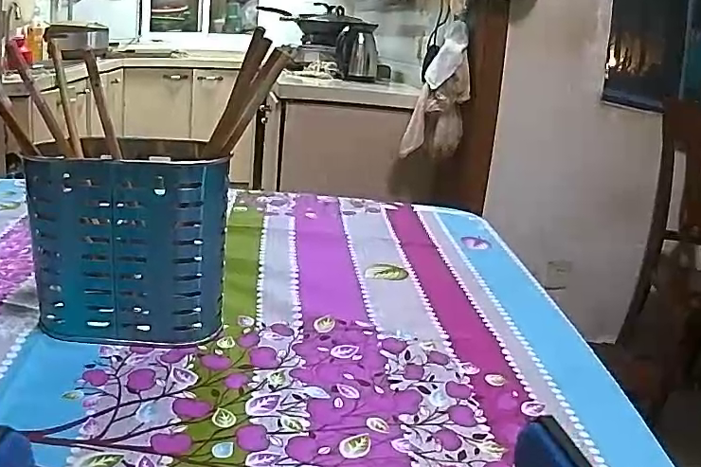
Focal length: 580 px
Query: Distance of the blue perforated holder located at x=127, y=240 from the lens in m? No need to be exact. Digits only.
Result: 0.39
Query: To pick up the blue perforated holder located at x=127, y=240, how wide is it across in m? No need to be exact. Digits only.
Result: 0.14
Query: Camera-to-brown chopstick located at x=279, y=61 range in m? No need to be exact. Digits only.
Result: 0.36
